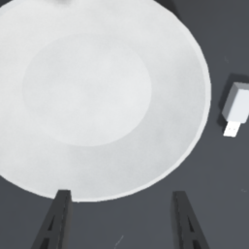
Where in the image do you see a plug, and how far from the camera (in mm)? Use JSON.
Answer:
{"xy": [237, 106], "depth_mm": 225}

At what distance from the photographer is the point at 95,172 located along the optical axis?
9.46 inches

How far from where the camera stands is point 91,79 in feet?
0.69

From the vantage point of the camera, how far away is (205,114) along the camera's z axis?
20.9cm

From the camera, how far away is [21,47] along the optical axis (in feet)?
0.63

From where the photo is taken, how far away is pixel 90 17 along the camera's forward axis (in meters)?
0.18

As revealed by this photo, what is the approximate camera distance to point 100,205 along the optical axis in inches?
10.94

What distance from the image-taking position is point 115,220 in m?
0.29

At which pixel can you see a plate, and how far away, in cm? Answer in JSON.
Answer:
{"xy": [82, 91], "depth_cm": 21.6}

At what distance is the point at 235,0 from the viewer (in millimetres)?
197
